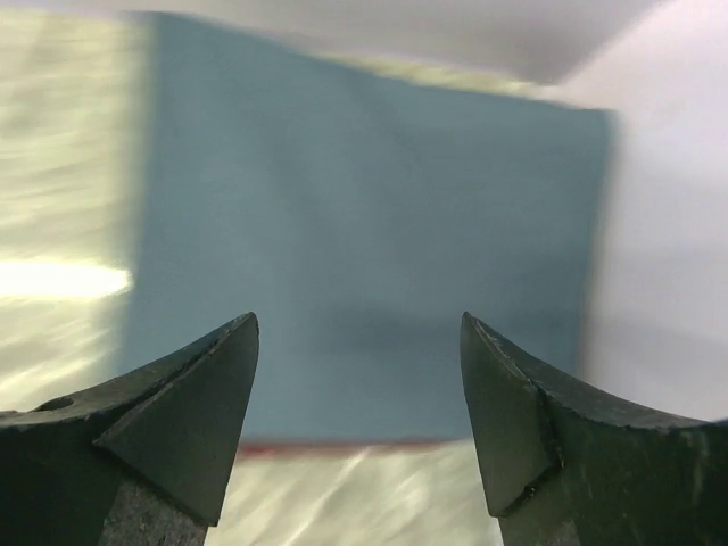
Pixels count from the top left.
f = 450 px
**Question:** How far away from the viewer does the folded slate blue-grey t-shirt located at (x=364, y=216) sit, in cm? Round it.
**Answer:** 29 cm.

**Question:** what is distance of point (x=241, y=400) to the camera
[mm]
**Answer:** 132 mm.

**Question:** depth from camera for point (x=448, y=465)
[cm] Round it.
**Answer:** 31 cm.

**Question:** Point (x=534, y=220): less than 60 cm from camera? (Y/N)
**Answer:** Y.

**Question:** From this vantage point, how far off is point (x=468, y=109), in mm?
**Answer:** 311 mm.

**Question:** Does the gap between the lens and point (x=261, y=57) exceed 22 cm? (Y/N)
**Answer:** Y.

